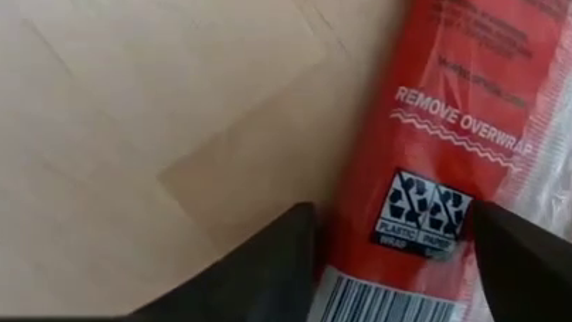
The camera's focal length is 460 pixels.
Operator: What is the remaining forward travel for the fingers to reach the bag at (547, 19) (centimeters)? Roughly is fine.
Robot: The forward distance from the fingertips along the gripper's axis to the bag at (547, 19) is 2 cm.
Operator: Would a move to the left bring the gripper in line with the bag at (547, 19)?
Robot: No.
